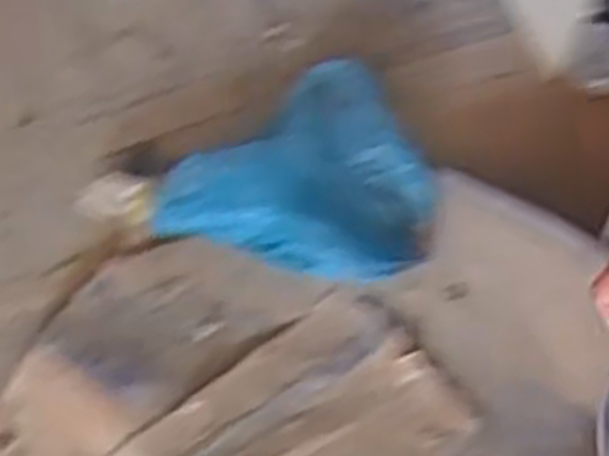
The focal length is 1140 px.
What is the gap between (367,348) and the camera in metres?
1.53

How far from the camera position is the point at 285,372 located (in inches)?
59.51

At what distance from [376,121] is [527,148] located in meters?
0.24

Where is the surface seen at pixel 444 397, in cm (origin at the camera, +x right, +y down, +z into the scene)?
(18.3, 22.1, 148.4)

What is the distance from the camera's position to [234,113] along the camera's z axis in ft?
5.75

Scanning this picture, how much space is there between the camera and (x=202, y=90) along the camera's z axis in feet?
5.75

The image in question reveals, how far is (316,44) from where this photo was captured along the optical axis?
1777 mm

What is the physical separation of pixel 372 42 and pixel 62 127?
0.49 metres

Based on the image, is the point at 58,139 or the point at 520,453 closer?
the point at 520,453

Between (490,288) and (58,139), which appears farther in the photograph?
(58,139)

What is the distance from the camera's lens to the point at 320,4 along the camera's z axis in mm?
1831

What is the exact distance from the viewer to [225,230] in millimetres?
1619

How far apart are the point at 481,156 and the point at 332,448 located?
1.649 ft

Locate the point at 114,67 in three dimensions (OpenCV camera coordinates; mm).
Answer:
(-286, -243, 1754)

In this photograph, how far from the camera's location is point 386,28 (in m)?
1.81

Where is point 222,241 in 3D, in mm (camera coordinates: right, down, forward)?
(-115, 19, 1613)

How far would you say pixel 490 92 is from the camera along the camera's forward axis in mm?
1730

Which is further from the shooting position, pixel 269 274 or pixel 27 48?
pixel 27 48

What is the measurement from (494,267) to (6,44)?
33.04 inches

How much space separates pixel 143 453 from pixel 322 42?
0.69 meters

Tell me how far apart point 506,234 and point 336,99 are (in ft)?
1.05
